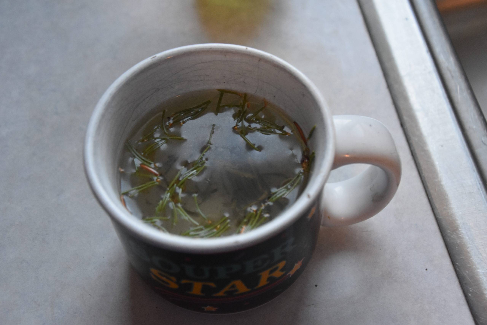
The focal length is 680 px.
How wide is the mug rim, so I know how far to open the claw, in centimeters? A rough figure will do. 10
How wide should I open the fingers to get around the mug handle, in centimeters? A rough figure will do. 3
which one closer to camera, the mug handle or the mug rim? mug rim
